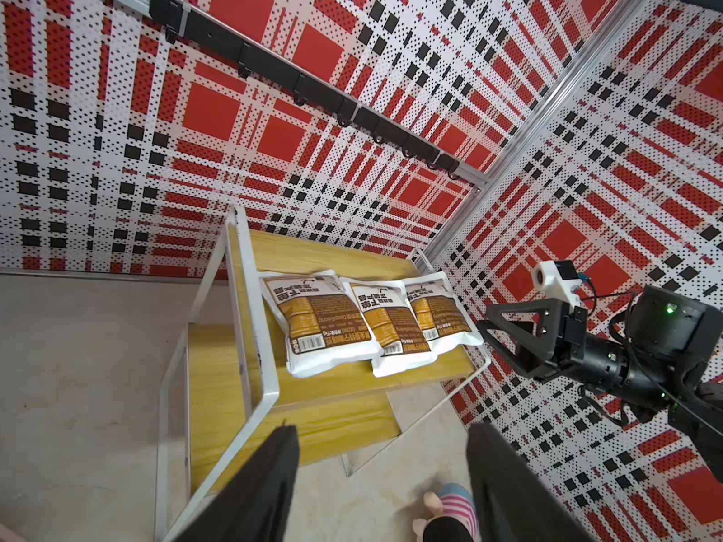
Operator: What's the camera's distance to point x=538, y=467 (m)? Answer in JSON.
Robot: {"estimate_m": 0.705}
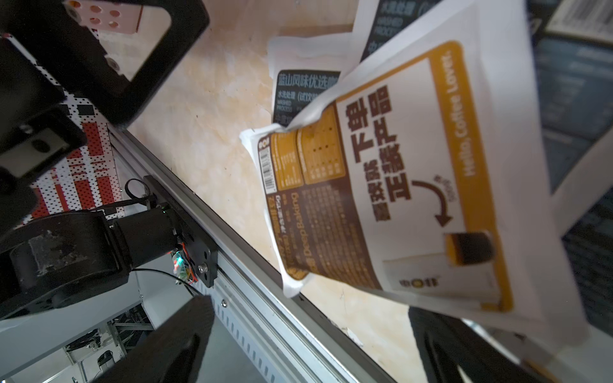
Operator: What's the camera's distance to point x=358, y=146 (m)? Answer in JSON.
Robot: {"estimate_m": 0.083}
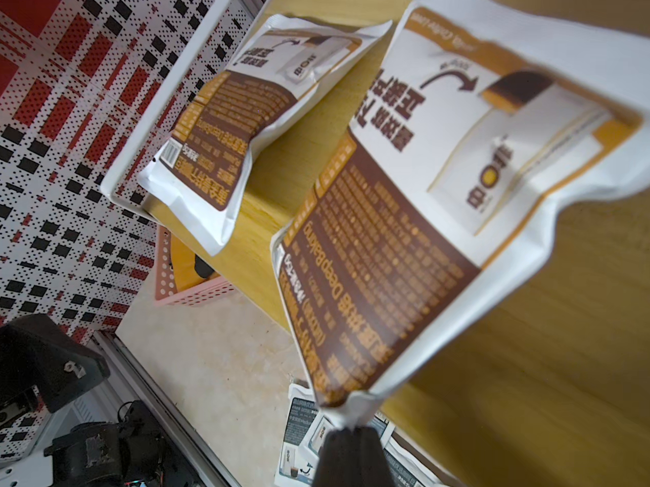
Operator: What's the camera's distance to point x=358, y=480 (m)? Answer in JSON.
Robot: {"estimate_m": 0.073}
